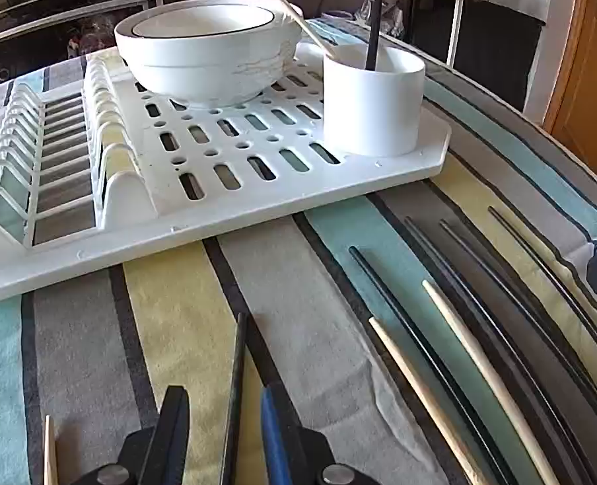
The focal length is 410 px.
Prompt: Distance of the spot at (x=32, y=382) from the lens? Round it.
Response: Around 14 centimeters

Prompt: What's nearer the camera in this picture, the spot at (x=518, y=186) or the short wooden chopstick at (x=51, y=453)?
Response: The short wooden chopstick at (x=51, y=453)

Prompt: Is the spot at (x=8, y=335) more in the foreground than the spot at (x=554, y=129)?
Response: Yes

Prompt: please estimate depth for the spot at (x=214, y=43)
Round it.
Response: Around 25 centimeters

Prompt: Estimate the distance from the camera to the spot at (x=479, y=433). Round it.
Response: Around 14 centimeters

